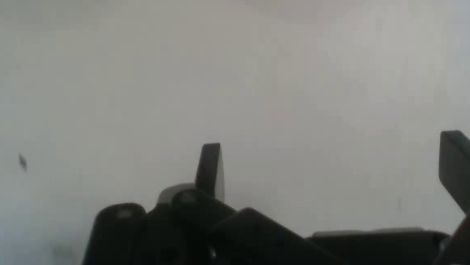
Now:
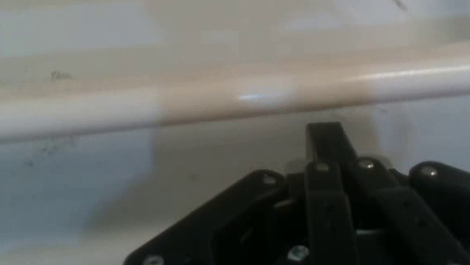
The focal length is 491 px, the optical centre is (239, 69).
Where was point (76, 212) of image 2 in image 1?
out of view
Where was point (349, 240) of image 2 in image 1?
on the gripper
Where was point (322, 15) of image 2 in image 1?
out of view
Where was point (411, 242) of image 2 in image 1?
on the gripper
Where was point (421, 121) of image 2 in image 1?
out of view
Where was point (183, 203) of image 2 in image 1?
out of view
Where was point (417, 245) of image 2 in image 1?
on the gripper
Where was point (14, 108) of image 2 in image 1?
out of view
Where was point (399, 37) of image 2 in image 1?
out of view
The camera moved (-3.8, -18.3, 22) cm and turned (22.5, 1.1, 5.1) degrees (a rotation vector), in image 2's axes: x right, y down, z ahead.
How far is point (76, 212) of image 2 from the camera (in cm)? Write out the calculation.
Match in image 1: out of view, so can't triangulate
Depth ≈ 26.4 cm
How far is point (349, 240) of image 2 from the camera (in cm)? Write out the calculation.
Match in image 1: it moves with the camera, so can't triangulate
Depth ≈ 9.9 cm
